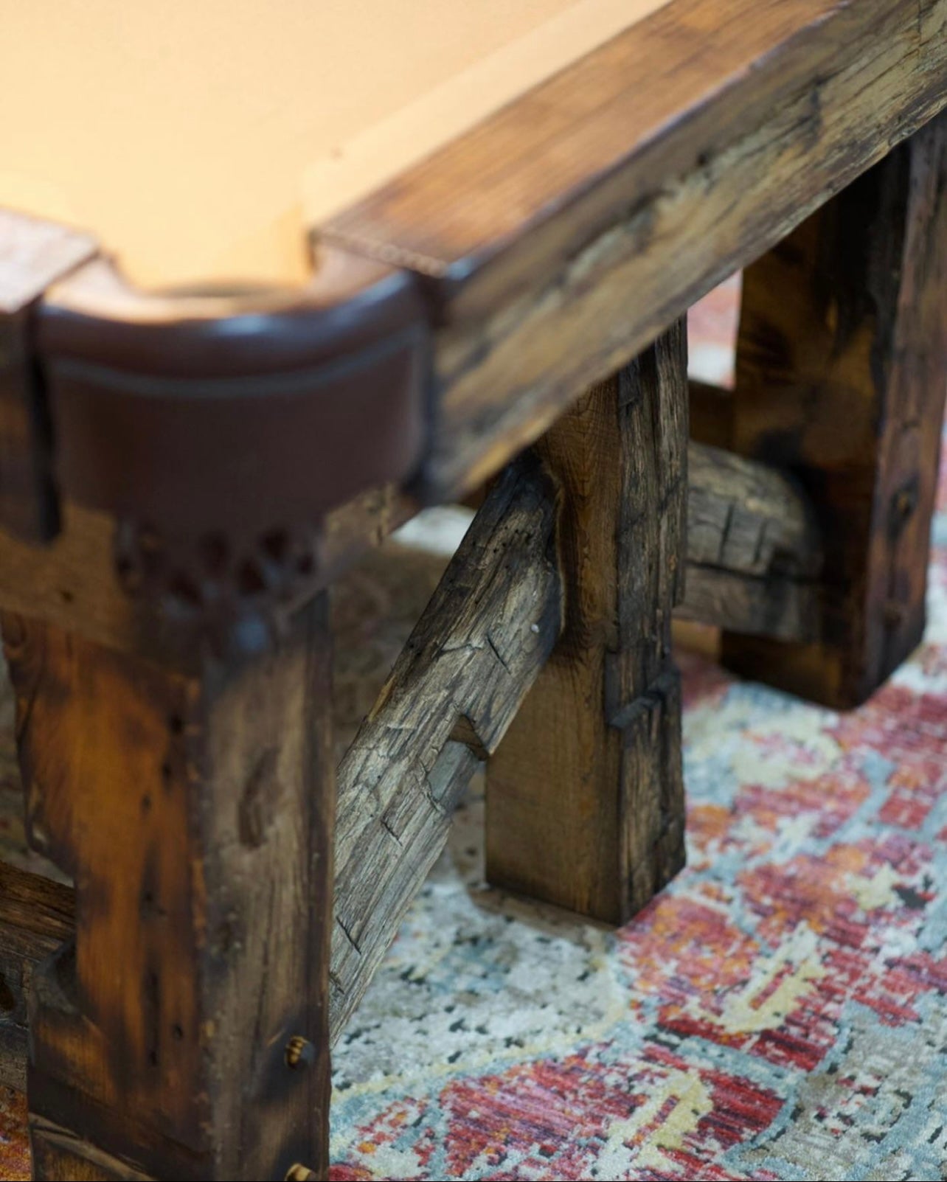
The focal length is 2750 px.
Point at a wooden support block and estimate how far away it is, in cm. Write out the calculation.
Location: (604, 658)
Endpoints: (576, 908), (680, 321)
Size in pixels = √((680 - 576)² + (908 - 321)²) = 596 px
Actual size ≈ 47.0 cm
Depth = focal length · actual size / size in pixels = 2750 · 47.0 / 596 = 216.9 cm
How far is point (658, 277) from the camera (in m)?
1.720
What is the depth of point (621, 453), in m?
2.047
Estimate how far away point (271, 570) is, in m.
1.500
